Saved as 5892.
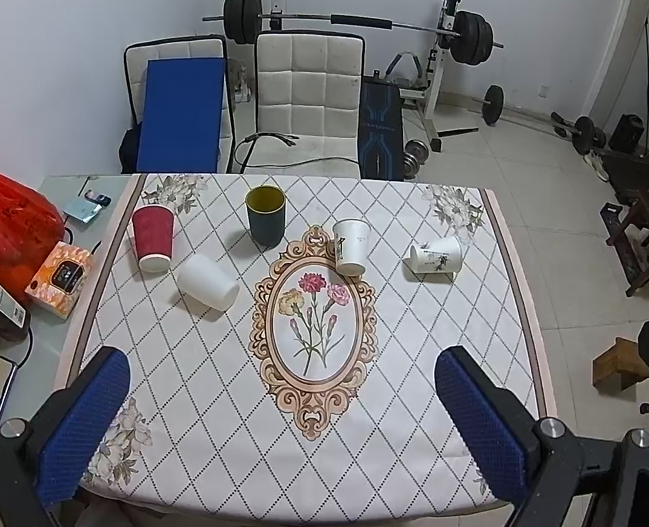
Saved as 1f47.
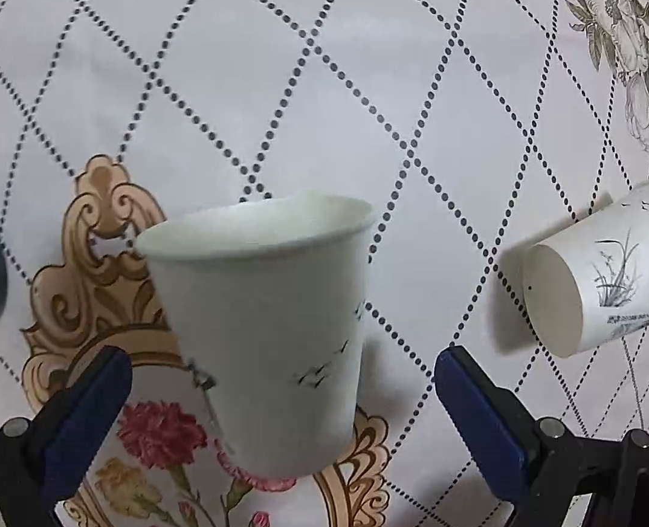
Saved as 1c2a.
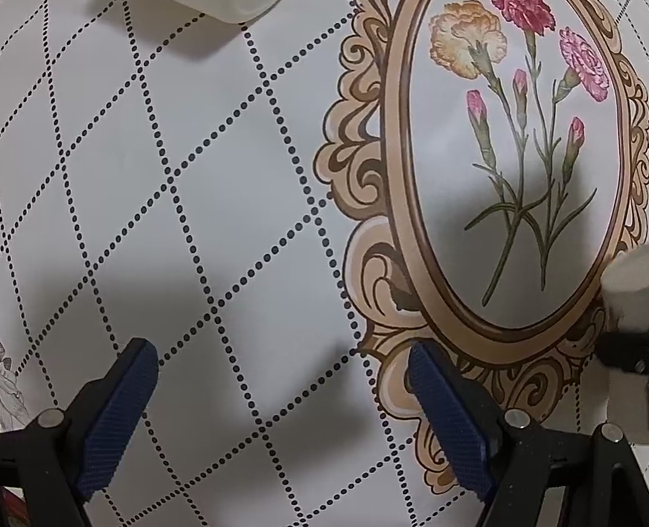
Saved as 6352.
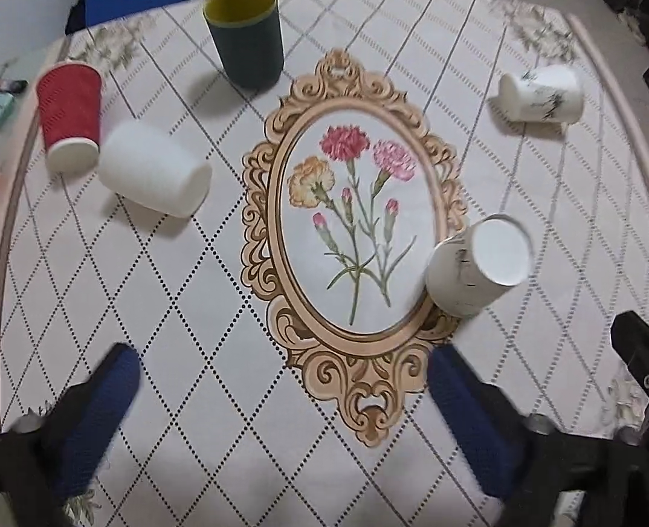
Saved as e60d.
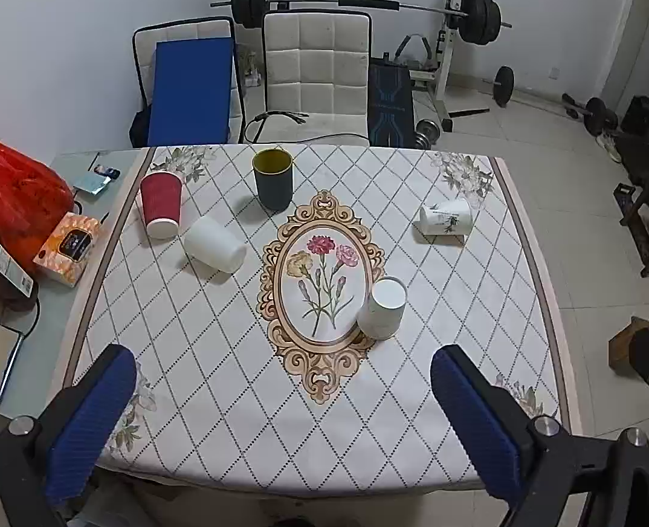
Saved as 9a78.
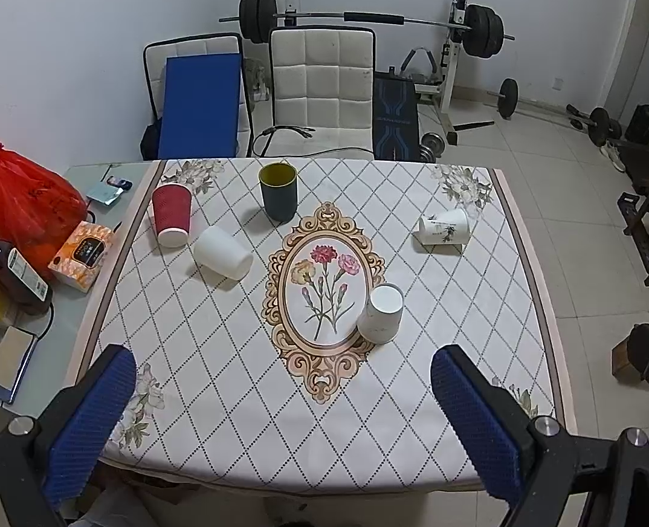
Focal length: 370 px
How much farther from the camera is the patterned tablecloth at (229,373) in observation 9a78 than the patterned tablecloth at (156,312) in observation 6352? 24.3 cm.
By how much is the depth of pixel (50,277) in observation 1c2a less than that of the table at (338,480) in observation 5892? 32.0 cm.
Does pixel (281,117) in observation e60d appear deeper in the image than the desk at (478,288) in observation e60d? Yep.
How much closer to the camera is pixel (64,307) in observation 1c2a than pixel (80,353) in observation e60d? 35.8 cm.
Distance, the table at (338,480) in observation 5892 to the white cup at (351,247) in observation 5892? 39.2 cm.
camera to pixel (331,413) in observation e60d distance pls 49.9 cm.
